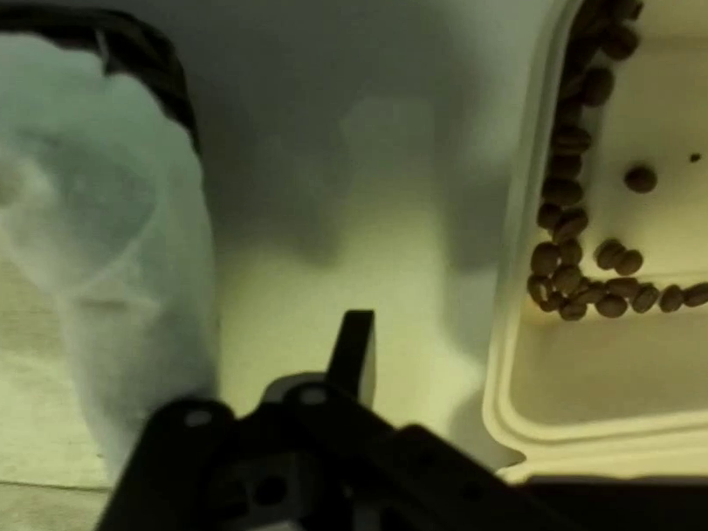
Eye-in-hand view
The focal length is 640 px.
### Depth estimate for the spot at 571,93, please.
~16.9 centimeters

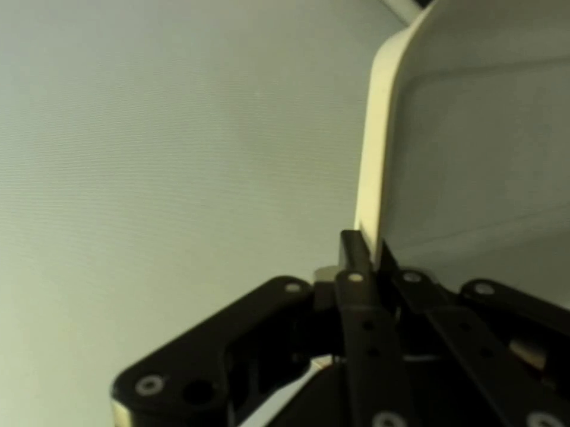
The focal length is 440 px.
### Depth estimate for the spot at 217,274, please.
~62.1 centimeters

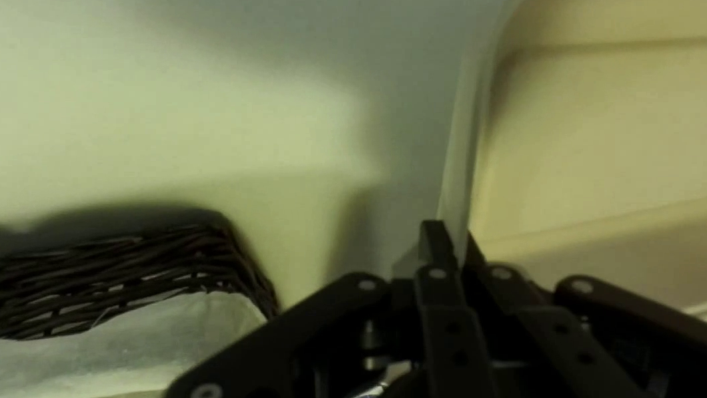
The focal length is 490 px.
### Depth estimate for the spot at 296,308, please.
~11.2 centimeters

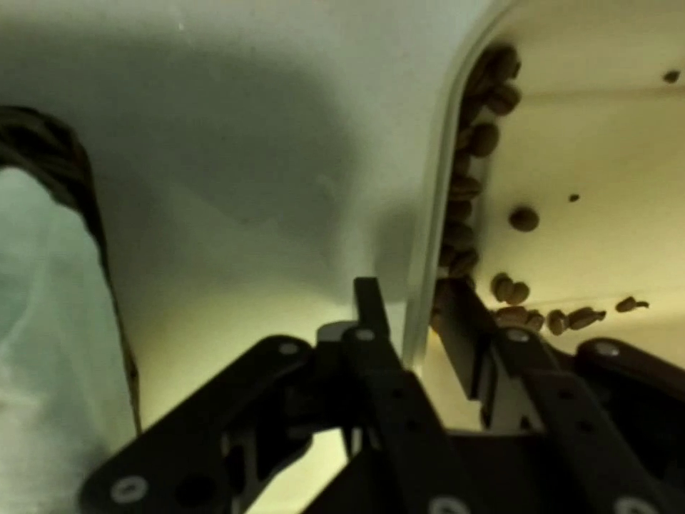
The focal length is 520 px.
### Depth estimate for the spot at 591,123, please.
~16.2 centimeters

